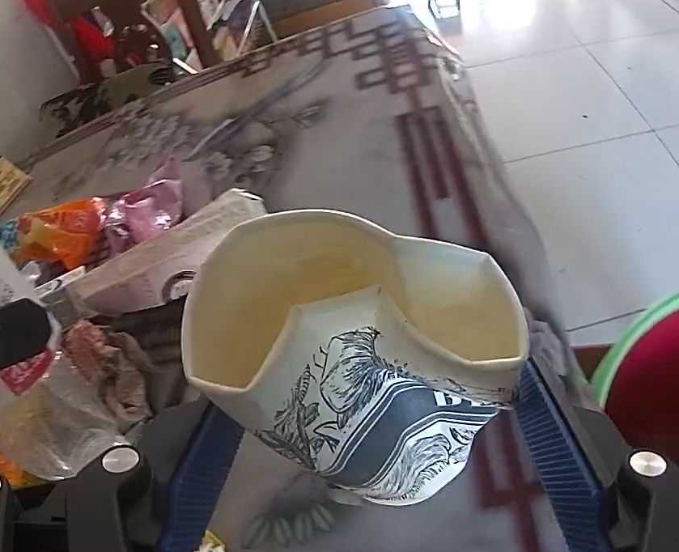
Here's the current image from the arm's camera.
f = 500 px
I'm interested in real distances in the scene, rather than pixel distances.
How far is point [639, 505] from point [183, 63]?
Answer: 114.1 cm
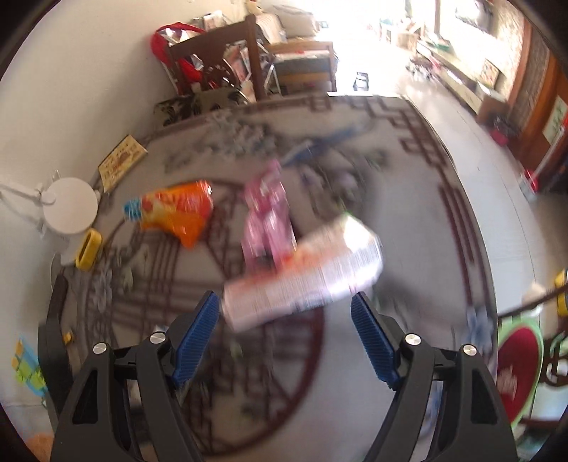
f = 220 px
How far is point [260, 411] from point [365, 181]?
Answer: 31.5 cm
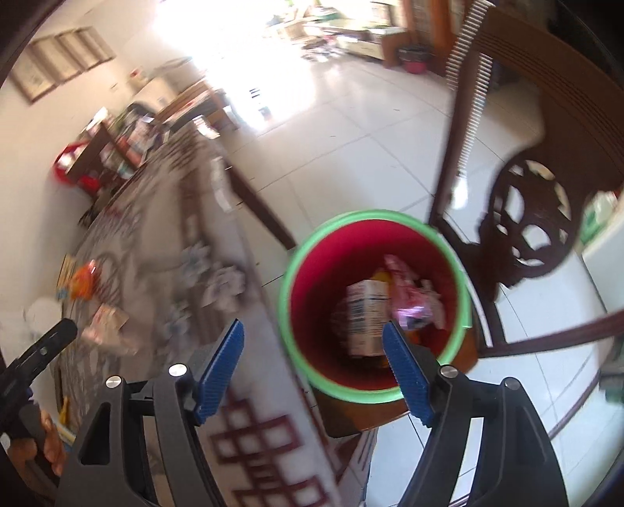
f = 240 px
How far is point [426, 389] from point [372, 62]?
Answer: 277.4 cm
